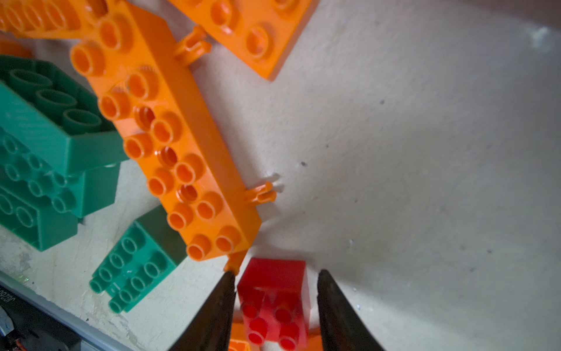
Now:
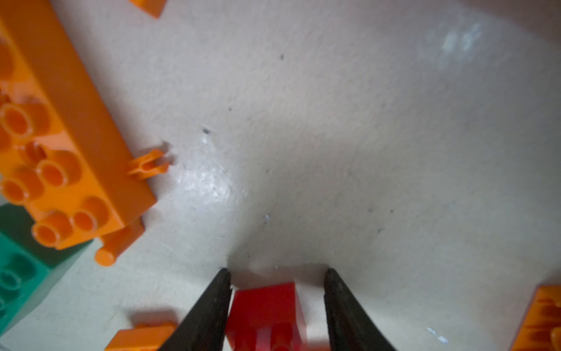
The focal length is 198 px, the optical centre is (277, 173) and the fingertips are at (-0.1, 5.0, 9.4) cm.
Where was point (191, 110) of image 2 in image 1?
[293, 146]
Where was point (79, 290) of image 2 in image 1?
[182, 281]
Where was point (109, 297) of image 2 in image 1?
[203, 291]
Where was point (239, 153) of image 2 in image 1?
[331, 183]
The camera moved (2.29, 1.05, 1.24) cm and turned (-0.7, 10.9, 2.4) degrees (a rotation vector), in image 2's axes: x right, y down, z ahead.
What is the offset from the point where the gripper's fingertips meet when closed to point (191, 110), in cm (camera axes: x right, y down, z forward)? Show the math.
Same point in image 1: (293, 146)
Lens distortion: small
Without the rotation = (293, 146) rotated by (0.7, -10.9, -2.4) degrees = (254, 144)
Parallax in x = 254 − 191 = 63 px
Pixels from centre = 254 − 277 = -23 px
Depth = (focal length × move right − pixels from centre × move ahead) / parallax = (198 × 2.29 − (-23) × 1.24) / 63 = (453.42 − (-28.52)) / 63 = 481.94 / 63 = 7.6 cm
Right of the camera = (x − centre x) × depth / focal length = (191 − 277) × 7.6 / 198 = -3.3 cm
Down from the camera = (y − centre y) × depth / focal length = (110 − 173) × 7.6 / 198 = -2.4 cm
Offset = (right, down, depth) − fingertips = (-3.3, -2.4, 7.6) − (-0.1, 5.0, 9.4) = (-3.2, -7.4, -1.8) cm
Would closing now pinch that exact spot? no
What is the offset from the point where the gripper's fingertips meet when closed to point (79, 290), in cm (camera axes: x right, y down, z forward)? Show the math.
Same point in image 1: (182, 281)
Lens distortion: small
Without the rotation = (182, 281) rotated by (0.7, -10.9, -2.4) degrees = (137, 296)
Parallax in x = 137 − 79 = 58 px
Pixels from centre = 137 − 277 = -140 px
Depth = (focal length × move right − pixels from centre × move ahead) / parallax = (198 × 2.29 − (-140) × 1.24) / 58 = (453.42 − (-173.6)) / 58 = 627.02 / 58 = 10.8 cm
Right of the camera ≈ -10.9 cm
Down from the camera ≈ 6.0 cm
Offset = (right, down, depth) − fingertips = (-10.9, 6.0, 10.8) − (-0.1, 5.0, 9.4) = (-10.8, 1.0, 1.4) cm
Would closing now pinch that exact spot? no
